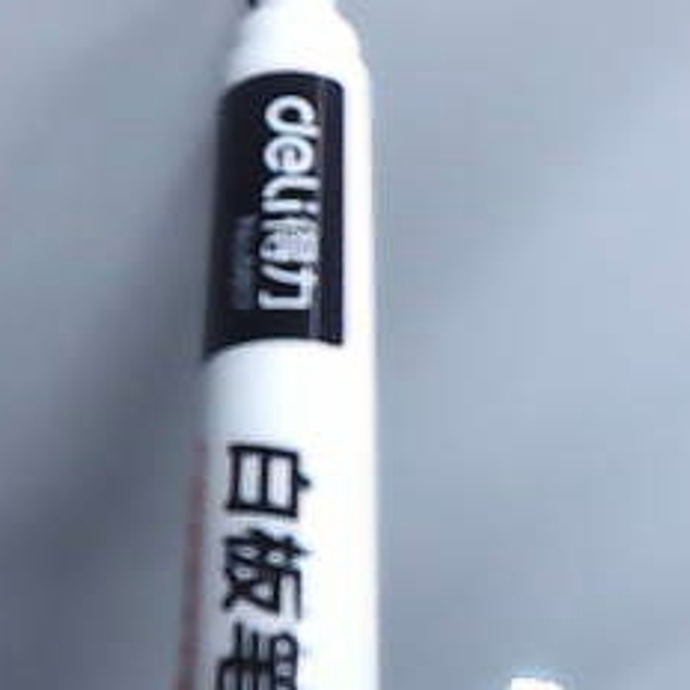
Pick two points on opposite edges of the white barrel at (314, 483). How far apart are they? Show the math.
Real span ~ 1.4 cm
Opposite edges: (202, 473), (379, 489)
Span in the image = sqrt((379 - 202)**2 + (489 - 473)**2) = 178 px
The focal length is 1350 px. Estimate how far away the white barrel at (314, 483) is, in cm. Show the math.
Depth = focal length * real span / span in the image = 1350 * 1.4 / 178 = 10.6 cm
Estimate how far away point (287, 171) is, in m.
0.115
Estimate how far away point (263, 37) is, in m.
0.123
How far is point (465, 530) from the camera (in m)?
0.207
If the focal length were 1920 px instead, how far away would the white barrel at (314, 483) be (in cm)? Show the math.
Depth = focal length * real span / span in the image = 1920 * 1.4 / 178 = 15.1 cm
